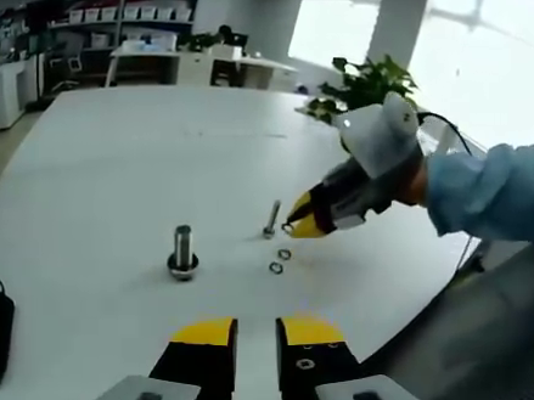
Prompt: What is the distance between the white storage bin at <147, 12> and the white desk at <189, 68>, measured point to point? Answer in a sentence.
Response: The Euclidean distance from the white storage bin at <147, 12> to the white desk at <189, 68> measures 103.0 inches.

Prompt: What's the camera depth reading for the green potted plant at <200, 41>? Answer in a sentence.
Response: The distance from the camera to the green potted plant at <200, 41> comes out to 113.0 inches.

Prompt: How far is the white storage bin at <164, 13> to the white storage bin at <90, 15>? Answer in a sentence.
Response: Between the white storage bin at <164, 13> and the white storage bin at <90, 15>, the distance is 58.8 inches.

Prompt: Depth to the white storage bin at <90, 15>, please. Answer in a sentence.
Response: The camera is separated from the white storage bin at <90, 15> by 122.5 inches.

